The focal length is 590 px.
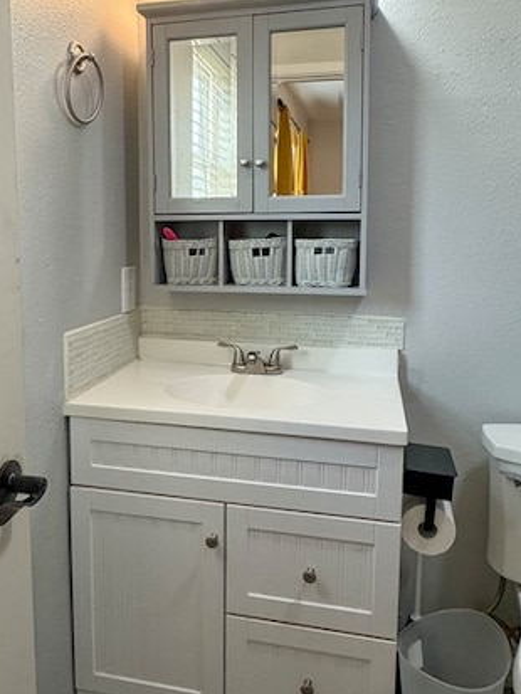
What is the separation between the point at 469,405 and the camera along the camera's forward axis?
165 cm

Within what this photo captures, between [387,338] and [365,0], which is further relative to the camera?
[387,338]

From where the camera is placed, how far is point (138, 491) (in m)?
1.35

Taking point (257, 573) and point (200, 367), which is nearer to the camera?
point (257, 573)

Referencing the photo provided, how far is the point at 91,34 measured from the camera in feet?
4.50

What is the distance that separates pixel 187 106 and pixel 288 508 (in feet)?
3.48

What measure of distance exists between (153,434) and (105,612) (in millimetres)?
460

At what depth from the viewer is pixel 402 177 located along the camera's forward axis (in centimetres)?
158

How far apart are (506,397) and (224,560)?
86 cm

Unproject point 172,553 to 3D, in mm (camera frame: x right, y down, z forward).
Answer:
(-203, 452, 1363)

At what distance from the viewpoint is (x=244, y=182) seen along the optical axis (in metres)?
1.53

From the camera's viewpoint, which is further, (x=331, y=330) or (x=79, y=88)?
(x=331, y=330)

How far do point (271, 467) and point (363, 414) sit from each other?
0.23 m

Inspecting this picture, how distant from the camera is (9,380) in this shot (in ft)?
2.62

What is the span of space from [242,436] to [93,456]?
1.19ft

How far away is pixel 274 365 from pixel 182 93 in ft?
2.62

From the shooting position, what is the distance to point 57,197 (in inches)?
51.0

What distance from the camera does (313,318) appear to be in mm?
1693

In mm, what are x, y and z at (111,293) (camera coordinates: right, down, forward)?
(-417, -158, 1600)

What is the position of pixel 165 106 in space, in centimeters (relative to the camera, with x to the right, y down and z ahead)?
(-26, -66, 153)

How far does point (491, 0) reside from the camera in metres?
1.45
